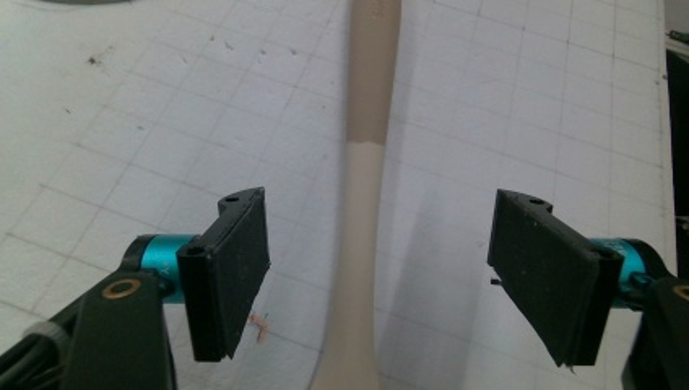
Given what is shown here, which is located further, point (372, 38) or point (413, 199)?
point (372, 38)

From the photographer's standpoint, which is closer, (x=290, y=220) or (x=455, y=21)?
(x=290, y=220)

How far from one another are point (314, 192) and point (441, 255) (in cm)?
5.5

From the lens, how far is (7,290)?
11.9 cm

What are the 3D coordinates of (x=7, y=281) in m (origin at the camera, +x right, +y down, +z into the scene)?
(-0.116, 0.030, 0.120)

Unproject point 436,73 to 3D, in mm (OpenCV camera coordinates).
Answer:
(44, -58, 168)

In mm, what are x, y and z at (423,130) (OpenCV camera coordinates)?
(34, -28, 155)

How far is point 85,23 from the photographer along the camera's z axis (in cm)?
16.5

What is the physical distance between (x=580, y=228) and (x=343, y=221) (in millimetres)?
97

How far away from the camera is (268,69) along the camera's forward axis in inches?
6.38

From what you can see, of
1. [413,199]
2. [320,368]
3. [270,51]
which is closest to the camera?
[320,368]

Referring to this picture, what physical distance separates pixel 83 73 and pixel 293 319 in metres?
0.141

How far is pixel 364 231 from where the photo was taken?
13.6cm

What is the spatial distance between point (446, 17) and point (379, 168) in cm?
9.7

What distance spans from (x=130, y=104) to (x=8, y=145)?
0.047 m

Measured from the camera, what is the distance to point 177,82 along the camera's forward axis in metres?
0.156

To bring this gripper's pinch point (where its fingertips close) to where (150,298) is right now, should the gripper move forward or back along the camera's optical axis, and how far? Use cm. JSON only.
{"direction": "back", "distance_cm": 5.5}

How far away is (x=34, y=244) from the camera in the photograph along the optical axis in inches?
4.94

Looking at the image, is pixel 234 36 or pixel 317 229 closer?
pixel 317 229

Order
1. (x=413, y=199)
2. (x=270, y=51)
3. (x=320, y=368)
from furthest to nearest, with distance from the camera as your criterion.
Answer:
(x=270, y=51), (x=413, y=199), (x=320, y=368)

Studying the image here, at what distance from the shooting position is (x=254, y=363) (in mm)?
116

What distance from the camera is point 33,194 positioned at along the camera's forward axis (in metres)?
0.132

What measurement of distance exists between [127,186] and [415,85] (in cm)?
12.9

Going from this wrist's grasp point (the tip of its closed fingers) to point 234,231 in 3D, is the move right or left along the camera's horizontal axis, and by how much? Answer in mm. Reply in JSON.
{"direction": "left", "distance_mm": 33}

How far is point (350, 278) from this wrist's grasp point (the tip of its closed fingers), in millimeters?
28

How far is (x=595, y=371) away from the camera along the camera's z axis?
12.1 cm

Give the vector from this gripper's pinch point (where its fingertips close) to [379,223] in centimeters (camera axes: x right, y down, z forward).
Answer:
(0.4, 0.4, 2.4)
